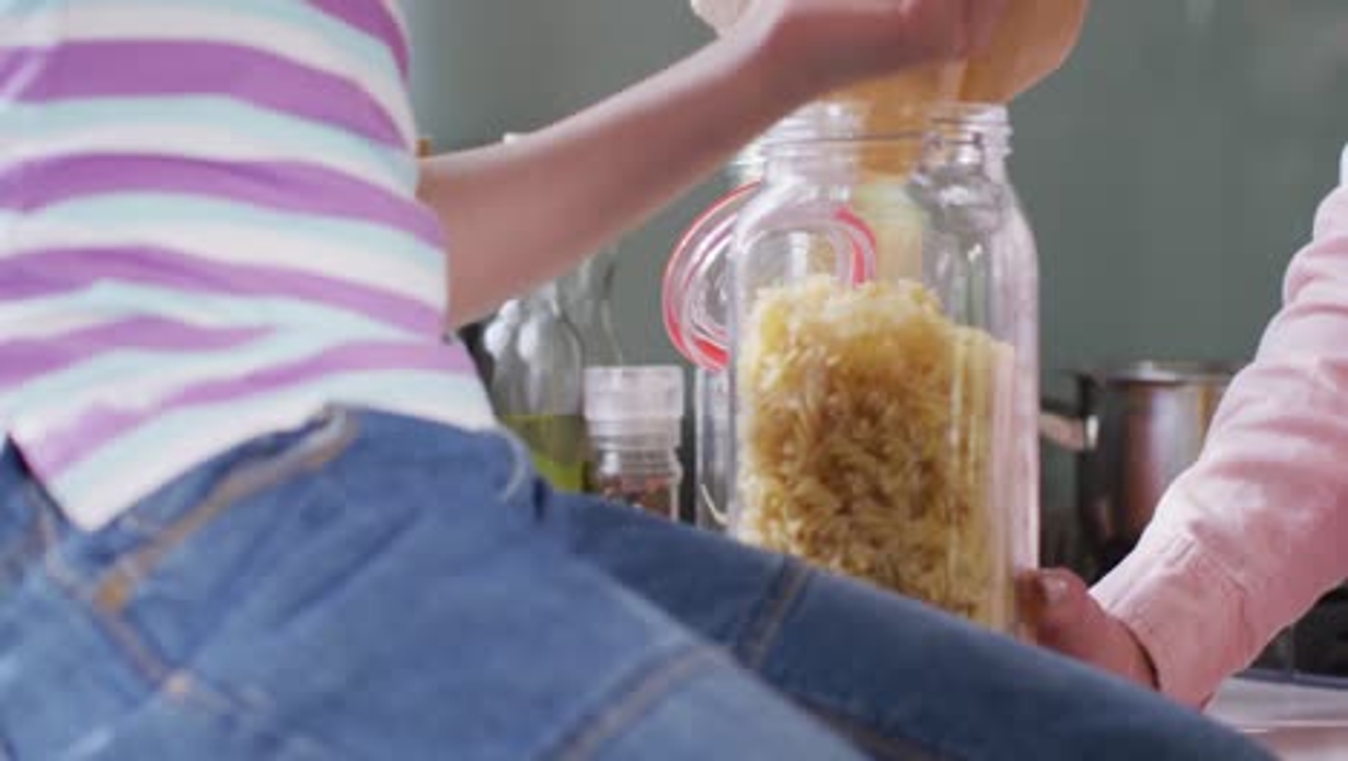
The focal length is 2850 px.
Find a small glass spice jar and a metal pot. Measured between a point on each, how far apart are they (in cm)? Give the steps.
Small glass spice jar: at (635, 436), depth ≈ 175.7 cm
Metal pot: at (1133, 442), depth ≈ 182.4 cm
Difference across the image ≈ 31.9 cm
Depth difference = 182.4 − 175.7 = 6.7 cm
Total distance = √(difference across the image² + depth difference²) = √(31.9² + 6.7²) = 32.6 cm
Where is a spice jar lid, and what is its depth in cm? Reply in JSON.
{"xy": [635, 399], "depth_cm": 175.7}
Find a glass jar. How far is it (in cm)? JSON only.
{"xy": [888, 358], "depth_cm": 126.8}
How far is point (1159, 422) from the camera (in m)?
1.802
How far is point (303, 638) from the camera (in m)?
0.981
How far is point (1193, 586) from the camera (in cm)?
143.0
